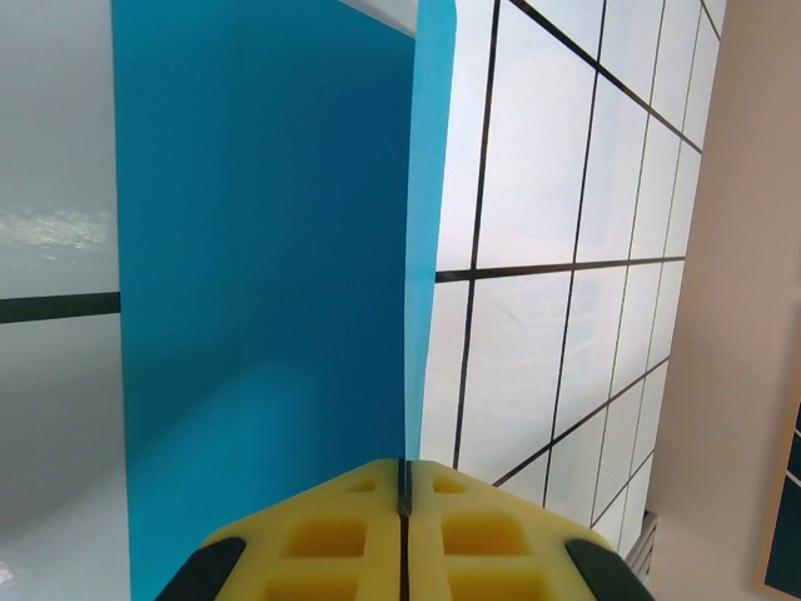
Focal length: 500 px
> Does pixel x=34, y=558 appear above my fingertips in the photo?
No.
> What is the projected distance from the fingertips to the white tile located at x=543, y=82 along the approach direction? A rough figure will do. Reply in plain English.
Ignoring sideways offset, the white tile located at x=543, y=82 is ahead of the fingertips along the gripper's pointing direction by 0.15m.
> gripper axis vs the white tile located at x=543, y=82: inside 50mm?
no
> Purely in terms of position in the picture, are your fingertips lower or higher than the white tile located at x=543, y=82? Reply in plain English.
The fingertips are lower in the picture.
